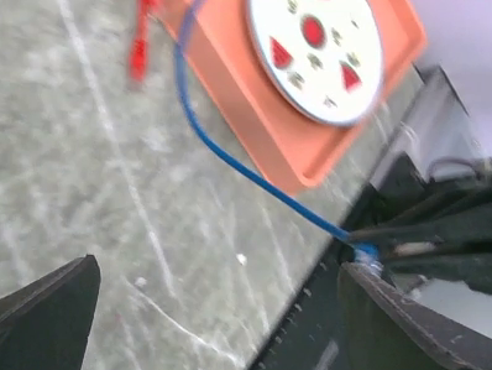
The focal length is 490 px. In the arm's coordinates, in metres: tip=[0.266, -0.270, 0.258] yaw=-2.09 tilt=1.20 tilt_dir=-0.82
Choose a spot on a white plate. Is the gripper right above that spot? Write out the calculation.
White plate: at (315, 36)
Going straight down, the gripper lands at: (20, 295)
Gap right in the image ≈ 0.267 m
Gap up in the image ≈ 0.290 m
Image right, in the arm's axes = (cos(yaw), sin(yaw)) = (cos(-2.09), sin(-2.09)) = (-0.496, -0.868)
Image up, in the arm's axes = (-sin(yaw), cos(yaw)) = (0.868, -0.496)
Move = gap right * image right + gap up * image up = 0.267 * (-0.496, -0.868) + 0.290 * (0.868, -0.496) = (0.119, -0.376) m
Goal = tip + move = (0.266, -0.270) + (0.119, -0.376) = (0.385, -0.646) m
Length of the move = sqrt(0.119^2 + (-0.376)^2) = 0.394 m
Lined up (within 0.02 m)? 0.394 >= 0.02, so no
